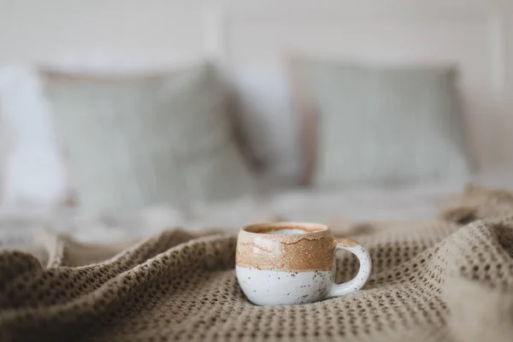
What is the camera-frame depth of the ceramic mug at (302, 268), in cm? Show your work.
Opposite edges: (234, 265), (371, 260)
Real span parallel to the image plane ≈ 13.3 cm
Span in pixels = √((371 − 234)² + (265 − 260)²) = 137 px
Focal length ≈ 520 px
Depth = focal length × real span / span in pixels = 520 × 13.3 / 137 = 50.5 cm
